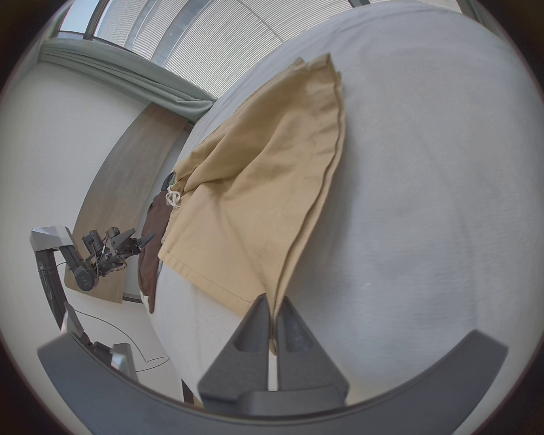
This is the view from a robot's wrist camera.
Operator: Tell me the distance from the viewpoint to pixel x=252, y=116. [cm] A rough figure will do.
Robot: 13 centimetres
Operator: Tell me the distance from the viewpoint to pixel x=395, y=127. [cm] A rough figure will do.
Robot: 7 centimetres
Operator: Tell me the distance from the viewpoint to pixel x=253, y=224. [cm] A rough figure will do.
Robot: 12 centimetres
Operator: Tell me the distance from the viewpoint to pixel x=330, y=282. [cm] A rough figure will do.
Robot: 8 centimetres
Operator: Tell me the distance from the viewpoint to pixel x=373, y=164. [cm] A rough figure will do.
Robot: 8 centimetres
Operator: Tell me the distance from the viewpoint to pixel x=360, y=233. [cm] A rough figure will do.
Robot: 8 centimetres
